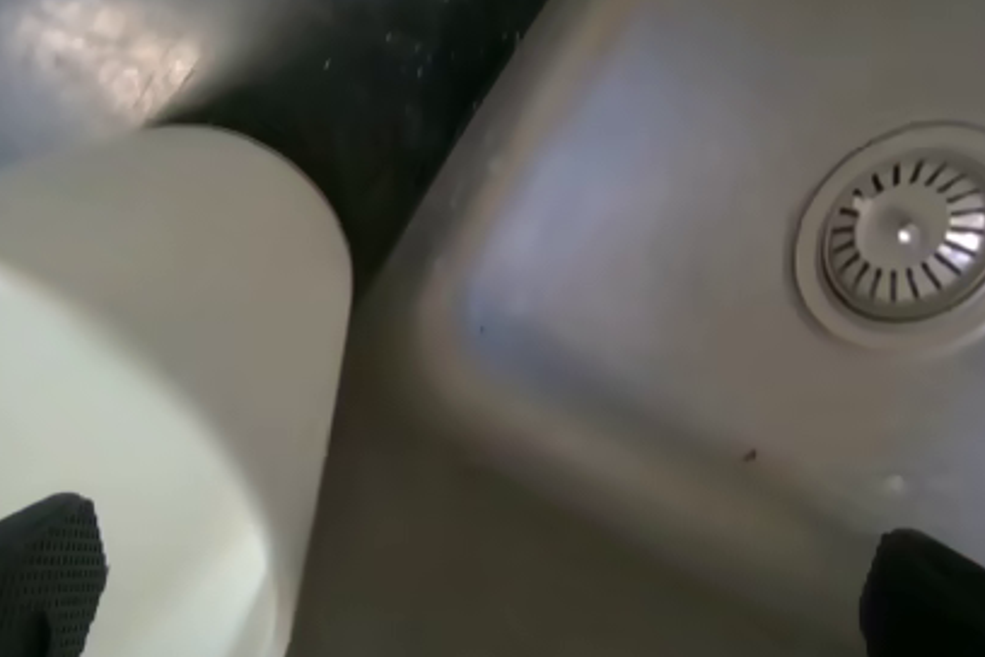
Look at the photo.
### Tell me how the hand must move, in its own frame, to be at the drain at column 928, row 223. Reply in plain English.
Approximately 0.09 m to the right, 0.01 m up and 0.07 m forward.

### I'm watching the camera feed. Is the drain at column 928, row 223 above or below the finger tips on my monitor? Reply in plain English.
In the image, the drain at column 928, row 223 is above the finger tips.

